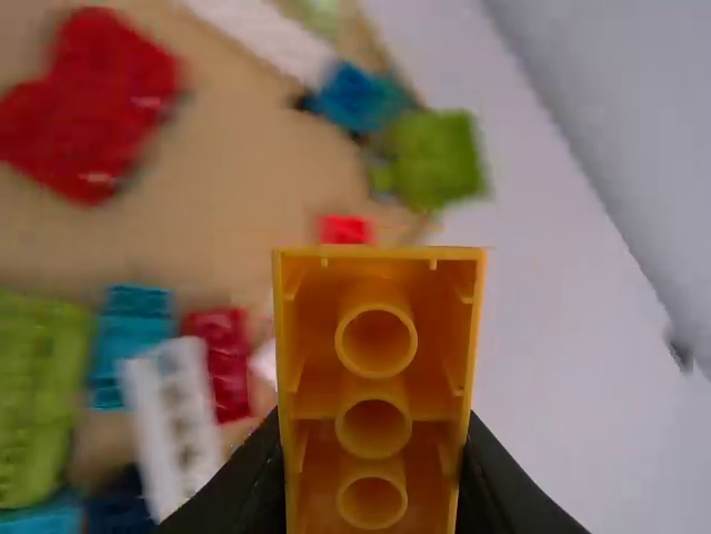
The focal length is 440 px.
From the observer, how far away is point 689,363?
521 millimetres

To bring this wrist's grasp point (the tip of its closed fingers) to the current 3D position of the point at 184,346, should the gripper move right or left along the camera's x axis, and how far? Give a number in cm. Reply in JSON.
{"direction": "left", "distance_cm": 9.3}

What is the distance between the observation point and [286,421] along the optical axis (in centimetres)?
7.6

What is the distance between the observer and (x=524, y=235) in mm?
391

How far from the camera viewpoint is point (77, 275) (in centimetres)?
22.9

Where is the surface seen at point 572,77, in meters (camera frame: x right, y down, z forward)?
(0.193, -0.180, 0.400)

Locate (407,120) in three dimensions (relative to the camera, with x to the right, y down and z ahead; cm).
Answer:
(2.8, -10.0, 28.8)

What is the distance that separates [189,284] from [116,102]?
103 millimetres

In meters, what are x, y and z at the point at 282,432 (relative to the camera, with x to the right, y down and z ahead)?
(-0.014, 0.028, 0.076)

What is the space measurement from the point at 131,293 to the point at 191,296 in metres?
0.036

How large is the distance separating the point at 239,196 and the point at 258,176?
18 mm

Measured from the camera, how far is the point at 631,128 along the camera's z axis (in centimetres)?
40.0

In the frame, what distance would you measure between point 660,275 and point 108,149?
553 millimetres

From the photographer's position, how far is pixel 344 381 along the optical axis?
8.3 cm

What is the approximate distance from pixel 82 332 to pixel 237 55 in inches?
7.30

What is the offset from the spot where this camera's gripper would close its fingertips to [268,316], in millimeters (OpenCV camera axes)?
(-62, -6, 182)

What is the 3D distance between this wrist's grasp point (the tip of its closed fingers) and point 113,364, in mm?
178

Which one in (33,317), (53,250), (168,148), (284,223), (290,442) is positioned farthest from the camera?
(284,223)

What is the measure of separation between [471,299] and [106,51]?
0.763 ft

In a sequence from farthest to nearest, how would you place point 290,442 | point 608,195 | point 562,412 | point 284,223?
1. point 608,195
2. point 562,412
3. point 284,223
4. point 290,442

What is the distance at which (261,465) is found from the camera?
67 millimetres

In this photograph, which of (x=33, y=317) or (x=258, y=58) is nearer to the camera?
(x=33, y=317)

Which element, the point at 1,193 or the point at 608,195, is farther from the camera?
the point at 608,195

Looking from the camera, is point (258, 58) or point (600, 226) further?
point (600, 226)

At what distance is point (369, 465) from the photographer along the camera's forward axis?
0.271 feet

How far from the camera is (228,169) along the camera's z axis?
0.876 ft

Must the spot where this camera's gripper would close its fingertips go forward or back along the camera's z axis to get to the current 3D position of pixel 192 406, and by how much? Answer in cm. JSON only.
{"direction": "forward", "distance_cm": 12.8}
